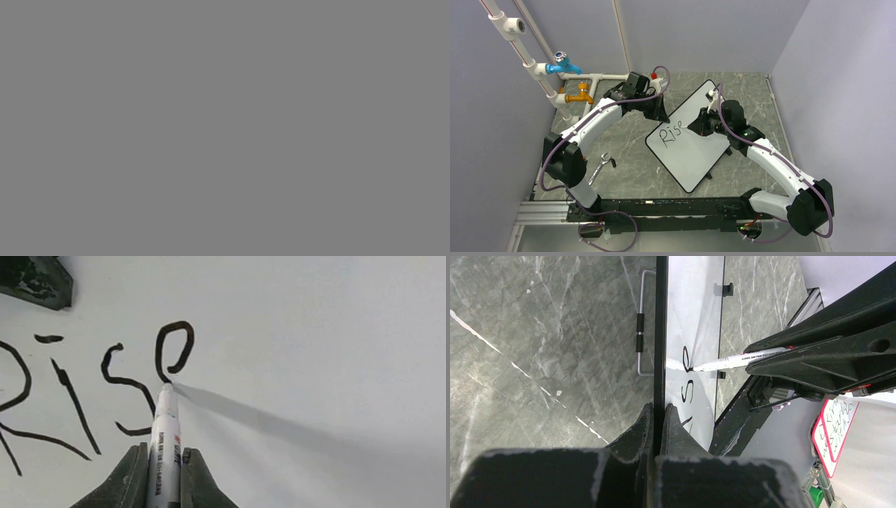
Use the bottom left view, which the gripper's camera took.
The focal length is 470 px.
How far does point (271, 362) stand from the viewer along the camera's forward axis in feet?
0.584

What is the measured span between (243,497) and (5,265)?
134mm

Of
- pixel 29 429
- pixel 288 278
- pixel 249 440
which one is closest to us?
pixel 288 278

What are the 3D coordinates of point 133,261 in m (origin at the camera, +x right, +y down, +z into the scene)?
(-0.033, -0.044, 0.172)

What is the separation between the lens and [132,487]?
10.3 centimetres

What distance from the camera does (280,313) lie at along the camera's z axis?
0.559ft

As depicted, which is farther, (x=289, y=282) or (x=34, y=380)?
(x=34, y=380)

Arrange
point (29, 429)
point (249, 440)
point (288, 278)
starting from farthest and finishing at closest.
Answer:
point (29, 429) > point (249, 440) > point (288, 278)

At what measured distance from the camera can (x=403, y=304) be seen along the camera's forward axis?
6.35 inches

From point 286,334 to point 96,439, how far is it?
0.322 feet

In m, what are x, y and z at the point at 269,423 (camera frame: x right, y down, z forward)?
(0.018, 0.016, 0.188)

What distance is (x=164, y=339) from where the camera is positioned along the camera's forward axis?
183 mm

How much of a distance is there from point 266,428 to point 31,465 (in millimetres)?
120

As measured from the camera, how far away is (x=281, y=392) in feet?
0.597

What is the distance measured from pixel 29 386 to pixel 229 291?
0.101 metres

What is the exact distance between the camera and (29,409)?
0.210m

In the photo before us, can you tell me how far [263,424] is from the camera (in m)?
0.189

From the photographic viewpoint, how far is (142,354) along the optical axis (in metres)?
0.187

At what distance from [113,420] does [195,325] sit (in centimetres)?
5.9

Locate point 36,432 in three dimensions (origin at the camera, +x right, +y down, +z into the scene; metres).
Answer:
(-0.088, 0.023, 0.214)

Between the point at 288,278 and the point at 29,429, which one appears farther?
the point at 29,429

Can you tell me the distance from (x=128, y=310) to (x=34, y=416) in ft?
0.241

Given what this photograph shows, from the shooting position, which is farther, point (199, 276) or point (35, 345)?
point (35, 345)
